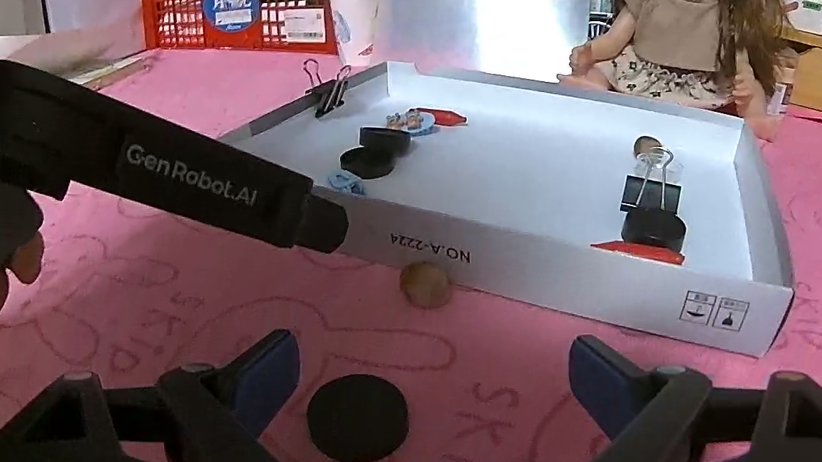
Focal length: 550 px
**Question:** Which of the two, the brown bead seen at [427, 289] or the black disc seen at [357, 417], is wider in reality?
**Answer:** The black disc

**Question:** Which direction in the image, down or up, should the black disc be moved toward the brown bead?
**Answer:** Up

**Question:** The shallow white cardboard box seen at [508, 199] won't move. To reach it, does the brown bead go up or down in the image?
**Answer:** Up

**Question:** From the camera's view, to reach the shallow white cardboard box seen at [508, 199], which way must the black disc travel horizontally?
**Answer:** Right

